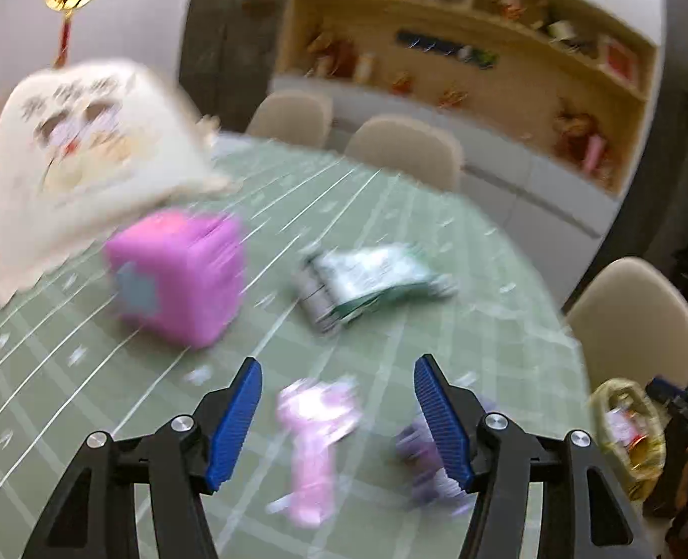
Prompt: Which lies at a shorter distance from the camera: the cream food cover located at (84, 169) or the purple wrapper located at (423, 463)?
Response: It's the purple wrapper.

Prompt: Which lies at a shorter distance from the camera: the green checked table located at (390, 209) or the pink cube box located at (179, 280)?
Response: It's the pink cube box.

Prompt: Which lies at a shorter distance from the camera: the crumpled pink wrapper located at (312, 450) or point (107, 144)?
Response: It's the crumpled pink wrapper located at (312, 450).

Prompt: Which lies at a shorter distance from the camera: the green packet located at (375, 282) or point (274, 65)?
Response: It's the green packet located at (375, 282).

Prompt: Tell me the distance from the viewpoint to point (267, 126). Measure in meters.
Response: Its depth is about 1.155 meters.

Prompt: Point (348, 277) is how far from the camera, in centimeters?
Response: Its depth is about 26.7 centimeters.

